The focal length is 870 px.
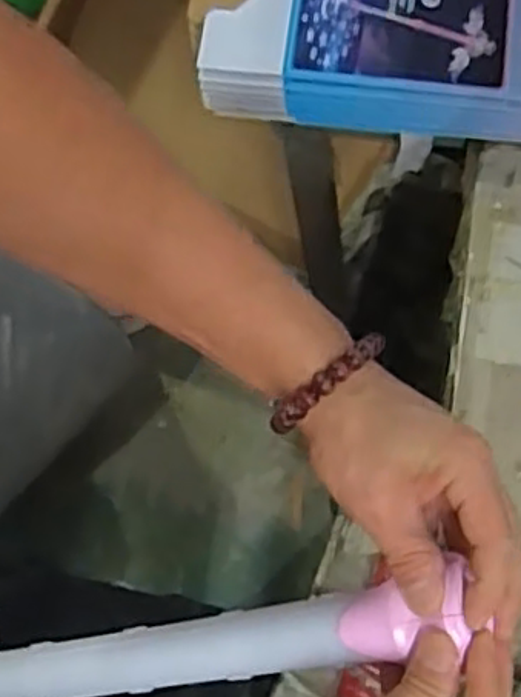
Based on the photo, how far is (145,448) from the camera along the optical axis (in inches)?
51.25

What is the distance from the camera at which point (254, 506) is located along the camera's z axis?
4.130 ft

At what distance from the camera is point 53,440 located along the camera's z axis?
1153 millimetres

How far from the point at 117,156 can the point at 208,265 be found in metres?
0.053

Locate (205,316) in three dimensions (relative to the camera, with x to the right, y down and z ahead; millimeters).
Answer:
(-21, -12, 371)

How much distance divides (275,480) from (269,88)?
776 millimetres

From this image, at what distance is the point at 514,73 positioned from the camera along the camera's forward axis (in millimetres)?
553

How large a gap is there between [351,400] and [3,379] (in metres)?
0.767

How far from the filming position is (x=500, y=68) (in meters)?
0.557

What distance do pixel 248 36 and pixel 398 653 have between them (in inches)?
15.93

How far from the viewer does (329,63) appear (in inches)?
22.65

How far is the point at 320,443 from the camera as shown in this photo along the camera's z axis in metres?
0.371

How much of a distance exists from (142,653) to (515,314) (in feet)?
1.001

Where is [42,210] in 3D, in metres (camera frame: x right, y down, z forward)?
(-0.080, -0.050, 0.354)

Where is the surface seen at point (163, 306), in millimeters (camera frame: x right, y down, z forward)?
(-38, -16, 374)

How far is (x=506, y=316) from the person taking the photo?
0.541 m

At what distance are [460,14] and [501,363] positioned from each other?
0.229 meters

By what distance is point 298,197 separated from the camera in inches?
29.08
